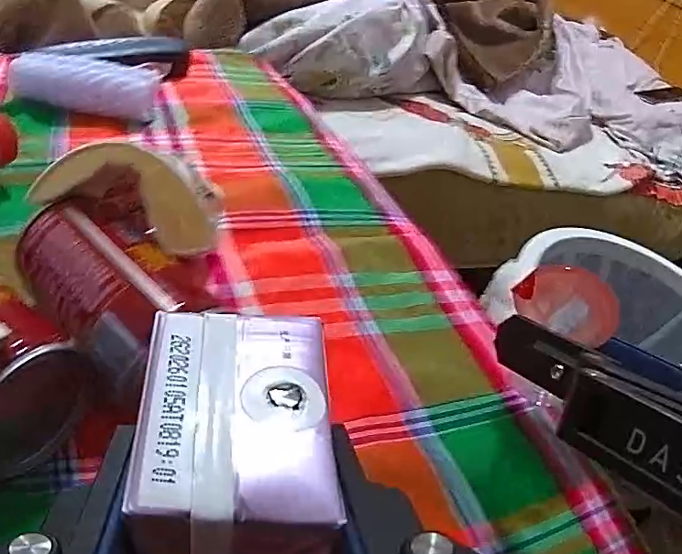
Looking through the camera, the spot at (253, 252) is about 10.9 in away.
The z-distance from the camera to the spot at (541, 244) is 13.8 in.
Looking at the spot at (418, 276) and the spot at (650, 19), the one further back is the spot at (650, 19).
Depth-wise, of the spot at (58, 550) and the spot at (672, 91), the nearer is the spot at (58, 550).
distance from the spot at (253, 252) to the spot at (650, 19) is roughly 66.3 in
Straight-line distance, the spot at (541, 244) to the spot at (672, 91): 46.0 in.
